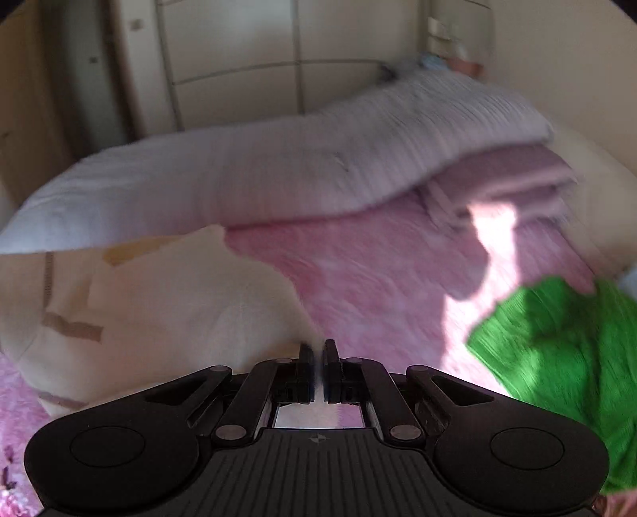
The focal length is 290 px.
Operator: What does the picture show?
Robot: A black gripper holds a cream cloth over a bed with a pink cover, a long pale pillow and a green knitted cloth.
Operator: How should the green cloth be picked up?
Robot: Pinch a raised fold gently and lift slowly so the fabric doesn't snag.
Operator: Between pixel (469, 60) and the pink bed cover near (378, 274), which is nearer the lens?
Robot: The pink bed cover near (378, 274).
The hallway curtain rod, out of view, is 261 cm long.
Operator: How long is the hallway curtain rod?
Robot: The hallway curtain rod is 261 cm long.
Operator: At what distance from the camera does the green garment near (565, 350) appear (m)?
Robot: I'd say 0.364 m.
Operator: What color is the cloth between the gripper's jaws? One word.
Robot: Cream
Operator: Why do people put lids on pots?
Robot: A lid traps heat and steam, so food cooks faster.
